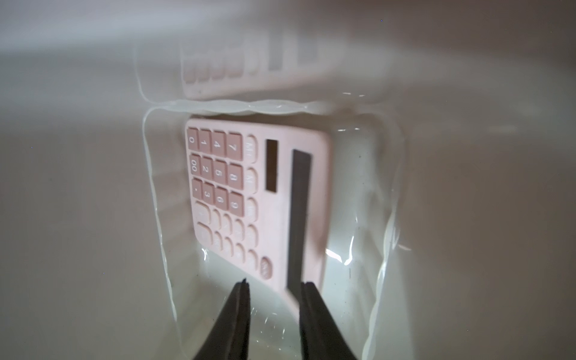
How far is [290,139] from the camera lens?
11.0 cm

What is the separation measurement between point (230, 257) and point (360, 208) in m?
0.110

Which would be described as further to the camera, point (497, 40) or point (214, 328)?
point (497, 40)

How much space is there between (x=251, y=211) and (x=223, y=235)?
3.6 centimetres

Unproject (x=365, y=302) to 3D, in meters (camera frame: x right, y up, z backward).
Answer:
(0.082, -0.108, -0.190)

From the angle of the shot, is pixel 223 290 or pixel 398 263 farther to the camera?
pixel 223 290

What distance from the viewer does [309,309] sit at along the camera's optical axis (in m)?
0.076

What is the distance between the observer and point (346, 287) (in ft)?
0.628

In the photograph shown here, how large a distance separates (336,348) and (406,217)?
0.131 m

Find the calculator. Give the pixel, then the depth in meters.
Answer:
(259,193), 0.128 meters

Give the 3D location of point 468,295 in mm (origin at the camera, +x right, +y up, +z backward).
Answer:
(151, -86, -160)

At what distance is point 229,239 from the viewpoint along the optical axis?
0.150m

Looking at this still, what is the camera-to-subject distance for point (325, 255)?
12.2cm

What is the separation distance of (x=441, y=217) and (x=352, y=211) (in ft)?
0.204

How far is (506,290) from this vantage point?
15.1 centimetres

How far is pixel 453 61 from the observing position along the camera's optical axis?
12.5 cm

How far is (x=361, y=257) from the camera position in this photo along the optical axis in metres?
0.179

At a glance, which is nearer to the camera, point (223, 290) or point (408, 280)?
point (408, 280)
